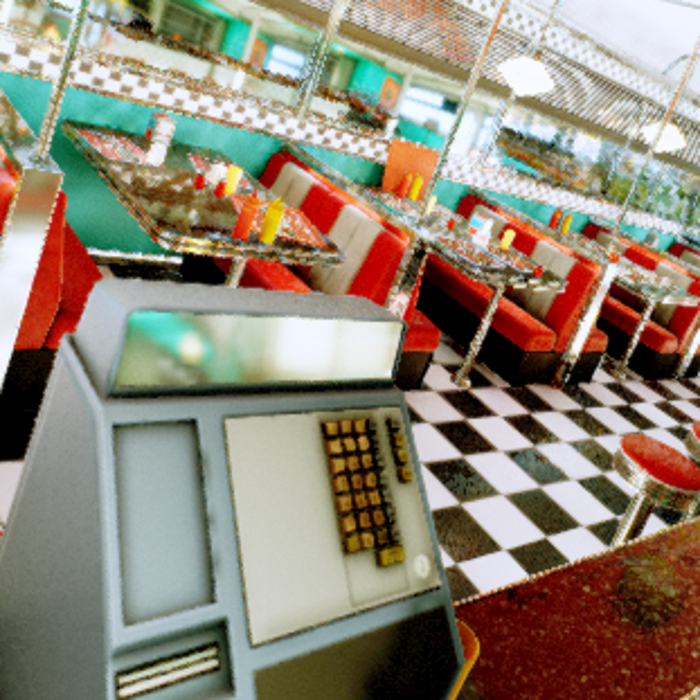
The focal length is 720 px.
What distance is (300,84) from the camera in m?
4.97

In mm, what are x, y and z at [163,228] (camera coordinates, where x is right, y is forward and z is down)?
(-792, 3222, -552)

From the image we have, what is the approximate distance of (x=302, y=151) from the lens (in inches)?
197

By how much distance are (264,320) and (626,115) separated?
7.33 metres

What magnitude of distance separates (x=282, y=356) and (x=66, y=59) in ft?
7.87

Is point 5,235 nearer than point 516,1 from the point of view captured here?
Yes

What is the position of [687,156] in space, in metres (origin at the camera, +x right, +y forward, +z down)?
(4.10, 8.01, -2.33)

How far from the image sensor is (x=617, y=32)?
614 centimetres

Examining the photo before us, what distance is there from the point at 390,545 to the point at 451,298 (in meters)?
5.21

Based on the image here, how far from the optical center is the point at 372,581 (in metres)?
0.79

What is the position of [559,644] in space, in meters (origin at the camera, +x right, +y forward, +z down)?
(0.37, 1.33, 0.49)

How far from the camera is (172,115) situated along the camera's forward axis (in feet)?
15.2

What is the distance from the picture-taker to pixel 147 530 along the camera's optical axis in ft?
2.25

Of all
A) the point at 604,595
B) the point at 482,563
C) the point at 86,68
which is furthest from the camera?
the point at 86,68

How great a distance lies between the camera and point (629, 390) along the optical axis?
6249 mm

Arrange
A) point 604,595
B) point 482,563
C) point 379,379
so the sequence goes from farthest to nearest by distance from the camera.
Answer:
point 482,563 → point 604,595 → point 379,379

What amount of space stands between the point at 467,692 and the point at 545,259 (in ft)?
15.7

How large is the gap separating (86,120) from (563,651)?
4.10 metres

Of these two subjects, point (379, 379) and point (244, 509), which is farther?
point (379, 379)

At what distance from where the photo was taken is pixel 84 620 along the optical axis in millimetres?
683

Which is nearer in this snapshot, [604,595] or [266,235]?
[604,595]

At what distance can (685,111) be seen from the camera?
7563 mm

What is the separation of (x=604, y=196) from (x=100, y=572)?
305 inches
